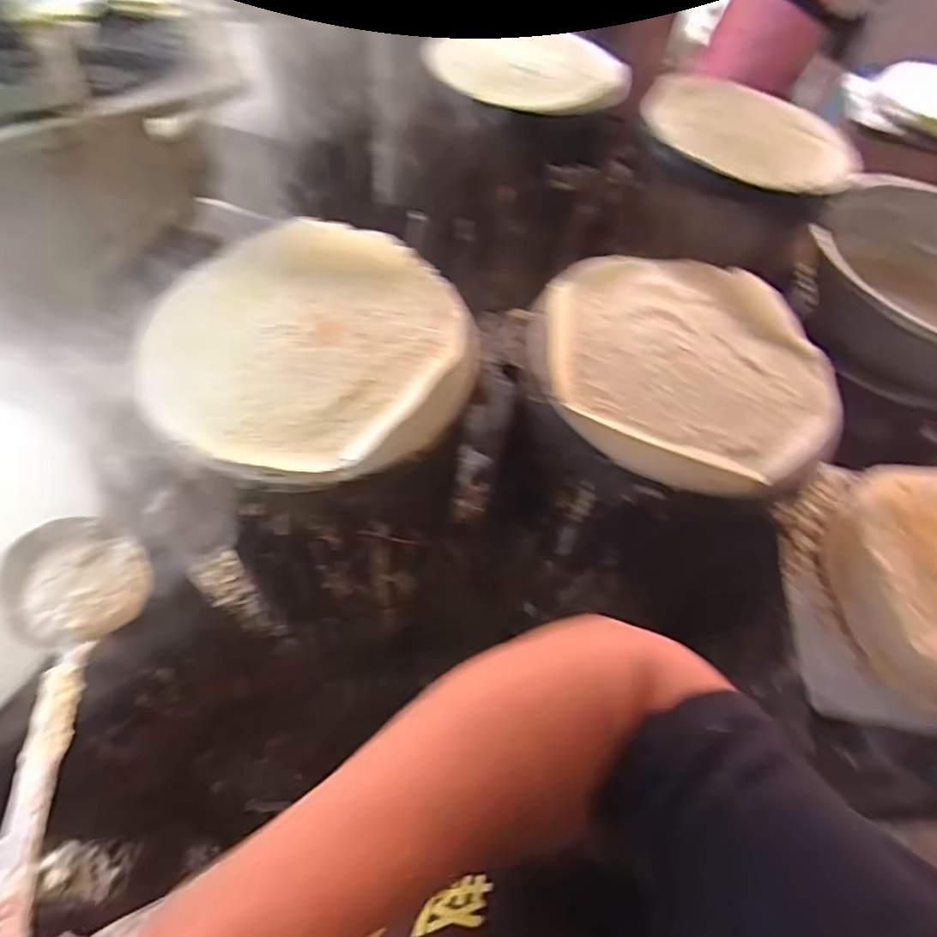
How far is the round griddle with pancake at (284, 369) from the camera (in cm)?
65.9
